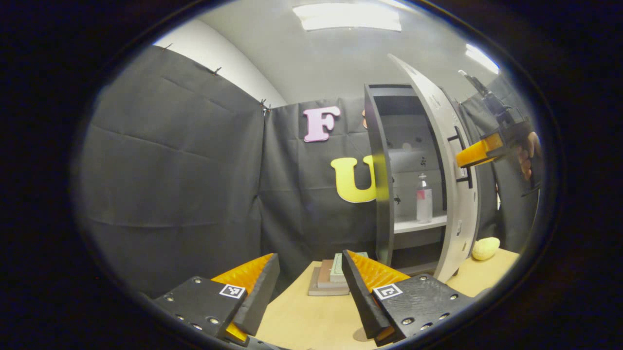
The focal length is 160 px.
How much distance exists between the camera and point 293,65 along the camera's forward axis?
5.705 ft

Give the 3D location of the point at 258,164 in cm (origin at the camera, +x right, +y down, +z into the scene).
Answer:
(-38.5, -10.9, 109.3)

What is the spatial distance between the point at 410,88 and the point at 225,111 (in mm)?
1057

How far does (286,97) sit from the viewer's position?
8.651ft

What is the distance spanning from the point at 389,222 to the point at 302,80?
8.635 feet

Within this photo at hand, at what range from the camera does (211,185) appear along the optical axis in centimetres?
68.9

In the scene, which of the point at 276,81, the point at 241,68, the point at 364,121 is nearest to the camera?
the point at 364,121

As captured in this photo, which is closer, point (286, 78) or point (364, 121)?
point (364, 121)

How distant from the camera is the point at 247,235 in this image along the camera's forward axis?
84.7 cm

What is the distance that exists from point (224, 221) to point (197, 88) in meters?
0.891

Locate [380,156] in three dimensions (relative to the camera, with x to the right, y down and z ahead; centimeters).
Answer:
(25.0, -8.5, 51.4)

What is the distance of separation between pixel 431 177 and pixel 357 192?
1.459 ft

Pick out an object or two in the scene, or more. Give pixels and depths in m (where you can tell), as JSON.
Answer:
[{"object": "bottle", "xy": [424, 200], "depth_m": 0.436}, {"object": "coaster", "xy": [361, 335]}, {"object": "cabinet shelf", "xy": [418, 224], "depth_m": 0.437}, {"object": "bench", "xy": [311, 321]}]

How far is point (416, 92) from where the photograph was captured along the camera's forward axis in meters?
0.467

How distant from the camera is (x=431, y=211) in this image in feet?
1.374

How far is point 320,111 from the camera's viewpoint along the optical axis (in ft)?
3.635

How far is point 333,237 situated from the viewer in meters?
0.880

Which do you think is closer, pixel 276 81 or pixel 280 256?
pixel 280 256
